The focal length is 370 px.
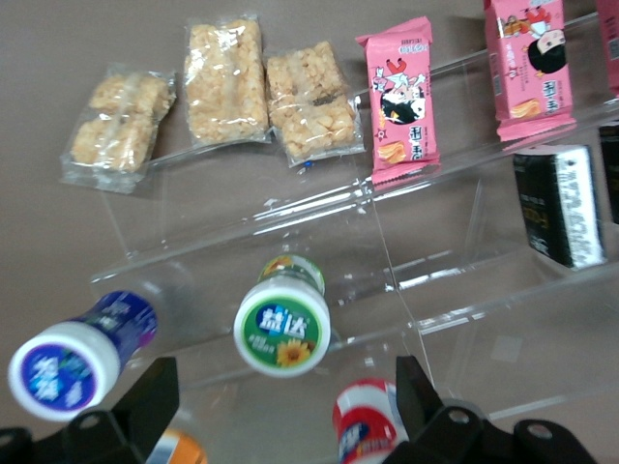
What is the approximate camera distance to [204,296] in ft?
1.256

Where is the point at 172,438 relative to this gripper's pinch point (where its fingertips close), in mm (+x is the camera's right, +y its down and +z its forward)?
(-80, 77, 79)

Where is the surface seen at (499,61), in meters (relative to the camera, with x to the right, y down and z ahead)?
(0.145, -0.134, 0.289)

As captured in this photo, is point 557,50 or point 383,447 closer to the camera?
point 383,447

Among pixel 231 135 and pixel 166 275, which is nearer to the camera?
pixel 231 135

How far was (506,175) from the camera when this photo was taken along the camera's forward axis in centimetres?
35.9

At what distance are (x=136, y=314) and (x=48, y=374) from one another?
0.221ft

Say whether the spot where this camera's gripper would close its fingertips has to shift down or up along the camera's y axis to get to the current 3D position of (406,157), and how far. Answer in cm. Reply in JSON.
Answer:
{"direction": "up", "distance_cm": 11.4}

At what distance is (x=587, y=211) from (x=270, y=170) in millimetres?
254

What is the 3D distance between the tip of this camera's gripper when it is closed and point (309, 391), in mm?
271

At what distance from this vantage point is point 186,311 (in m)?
0.386

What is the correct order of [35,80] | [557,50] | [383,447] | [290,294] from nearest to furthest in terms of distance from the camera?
[383,447] < [290,294] < [557,50] < [35,80]

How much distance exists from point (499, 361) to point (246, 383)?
27.0 centimetres

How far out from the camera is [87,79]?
352 millimetres

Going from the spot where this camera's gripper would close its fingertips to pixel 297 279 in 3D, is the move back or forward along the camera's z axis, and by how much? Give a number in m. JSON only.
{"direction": "forward", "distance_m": 0.071}

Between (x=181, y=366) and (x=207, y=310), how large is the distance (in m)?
0.071

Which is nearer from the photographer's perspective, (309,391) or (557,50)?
(557,50)

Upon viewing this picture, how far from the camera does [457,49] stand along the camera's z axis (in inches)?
13.46

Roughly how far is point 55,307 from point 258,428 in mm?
253

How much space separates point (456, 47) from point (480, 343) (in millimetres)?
294

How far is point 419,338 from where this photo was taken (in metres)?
0.388

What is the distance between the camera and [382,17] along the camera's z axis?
13.35 inches

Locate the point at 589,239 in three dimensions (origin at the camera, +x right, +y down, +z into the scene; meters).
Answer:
(0.168, 0.004, 0.225)

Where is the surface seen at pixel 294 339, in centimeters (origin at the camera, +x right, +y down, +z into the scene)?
(-1.1, 6.1, 21.2)

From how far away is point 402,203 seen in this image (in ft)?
1.198

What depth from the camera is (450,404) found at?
0.336 ft

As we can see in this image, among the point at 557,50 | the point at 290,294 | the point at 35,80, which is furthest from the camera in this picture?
the point at 35,80
